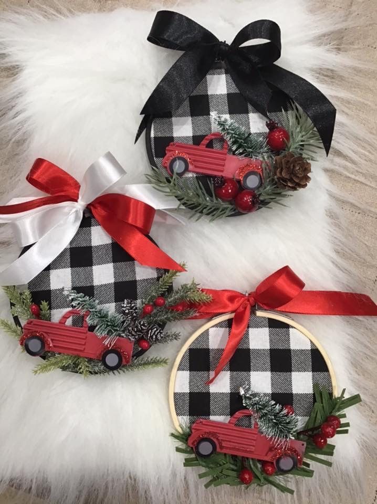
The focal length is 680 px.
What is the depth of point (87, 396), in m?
0.447
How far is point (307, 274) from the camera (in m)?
0.450
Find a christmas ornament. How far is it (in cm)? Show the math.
Location: (271, 389)
Edges: (222, 484), (298, 277)
Apparent size = √((298 - 222)² + (484 - 277)²) = 221 px
Actual size ≈ 14.1 cm
Depth = focal length · actual size / apparent size = 680 · 14.1 / 221 = 43.4 cm
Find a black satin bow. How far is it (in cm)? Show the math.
Location: (238, 67)
Edges: (148, 40), (334, 108)
Apparent size = √((334 - 148)² + (108 - 40)²) = 198 px
Actual size ≈ 12.7 cm
Depth = focal length · actual size / apparent size = 680 · 12.7 / 198 = 43.6 cm
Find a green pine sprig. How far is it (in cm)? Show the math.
Location: (234, 463)
Edges: (198, 474), (360, 399)
Apparent size = √((360 - 198)² + (474 - 399)²) = 179 px
Actual size ≈ 11.5 cm
Depth = focal length · actual size / apparent size = 680 · 11.5 / 179 = 43.7 cm
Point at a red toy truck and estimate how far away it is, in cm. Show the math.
Location: (244, 442)
Edges: (191, 430), (303, 455)
Apparent size = √((303 - 191)² + (455 - 430)²) = 115 px
Actual size ≈ 7.2 cm
Depth = focal length · actual size / apparent size = 680 · 7.2 / 115 = 42.6 cm
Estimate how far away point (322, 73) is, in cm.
46.1
